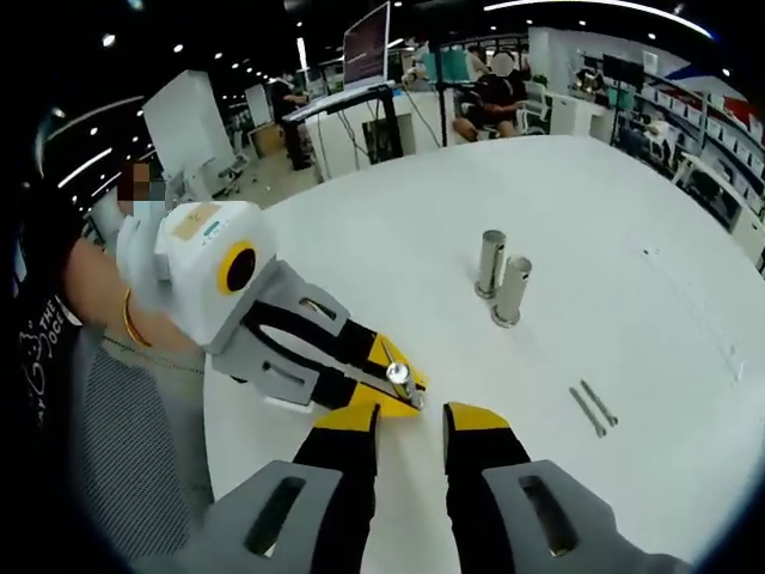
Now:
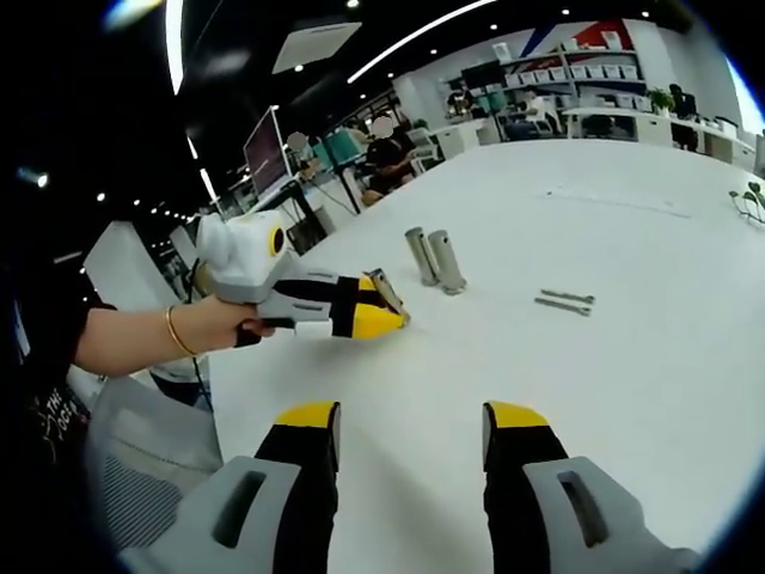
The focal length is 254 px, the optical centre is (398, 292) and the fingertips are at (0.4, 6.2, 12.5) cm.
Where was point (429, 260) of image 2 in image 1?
[495, 272]
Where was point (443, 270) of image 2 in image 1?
[504, 290]
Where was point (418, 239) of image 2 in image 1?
[496, 248]
